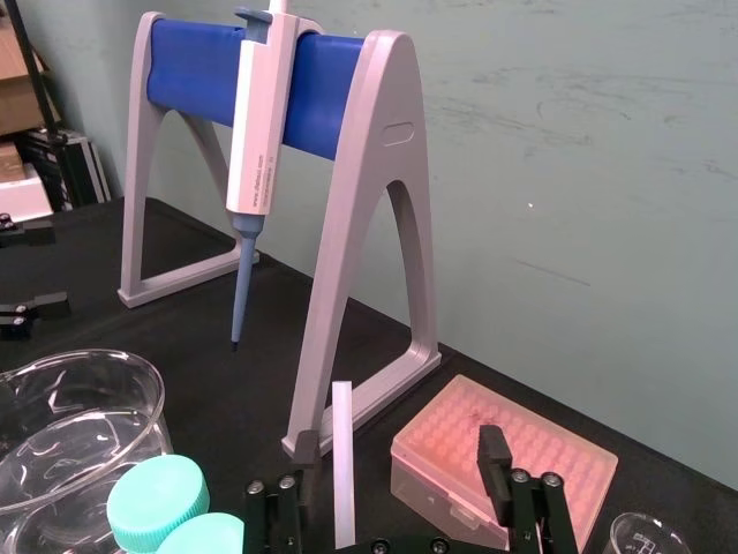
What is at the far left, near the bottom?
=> It is a clear, round beaker-like container.
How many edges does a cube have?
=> A cube has twelve edges.
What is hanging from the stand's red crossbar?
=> The crossbar is blue; a pipette hangs there.
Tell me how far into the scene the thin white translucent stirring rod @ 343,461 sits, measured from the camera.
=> About 0.164 meters.
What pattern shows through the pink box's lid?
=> Rows of small round shapes
